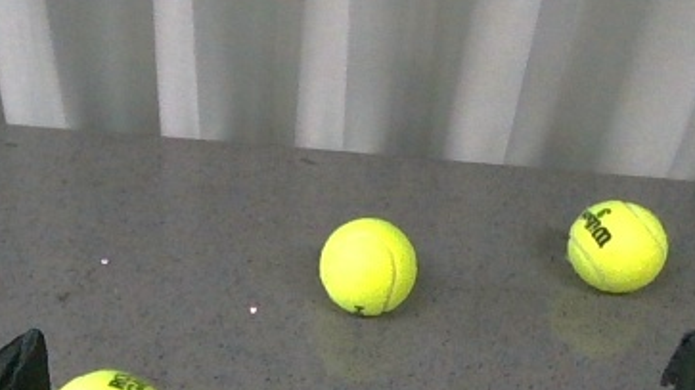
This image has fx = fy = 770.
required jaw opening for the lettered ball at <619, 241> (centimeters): 6.6
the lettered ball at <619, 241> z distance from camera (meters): 0.537
